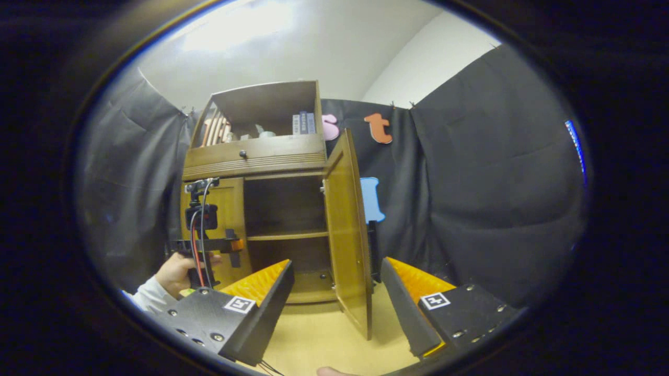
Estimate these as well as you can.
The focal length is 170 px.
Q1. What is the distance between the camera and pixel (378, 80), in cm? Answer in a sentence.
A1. The z-distance from the camera to pixel (378, 80) is 181.8 cm.

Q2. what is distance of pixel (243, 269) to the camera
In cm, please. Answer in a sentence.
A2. In this image, the depth of pixel (243, 269) is roughly 43.3 cm.

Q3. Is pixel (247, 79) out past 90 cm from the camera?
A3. yes

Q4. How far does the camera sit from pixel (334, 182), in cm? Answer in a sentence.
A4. The camera sees pixel (334, 182) at a depth of 39.4 cm.

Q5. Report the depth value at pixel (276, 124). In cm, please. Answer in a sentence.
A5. The estimated depth of pixel (276, 124) from the camera is 93.7 cm.

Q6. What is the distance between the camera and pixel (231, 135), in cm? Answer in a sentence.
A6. From the viewpoint of this photo, pixel (231, 135) is 71.8 cm away.

